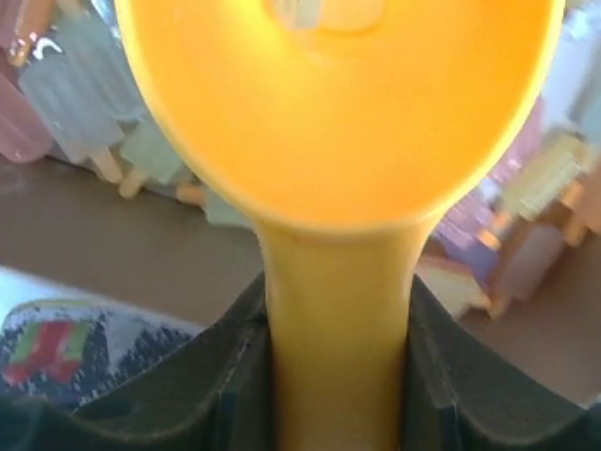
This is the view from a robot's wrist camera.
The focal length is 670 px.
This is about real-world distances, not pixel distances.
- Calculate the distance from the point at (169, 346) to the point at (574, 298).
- approx. 116 millimetres
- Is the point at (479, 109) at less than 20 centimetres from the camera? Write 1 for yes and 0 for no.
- 1
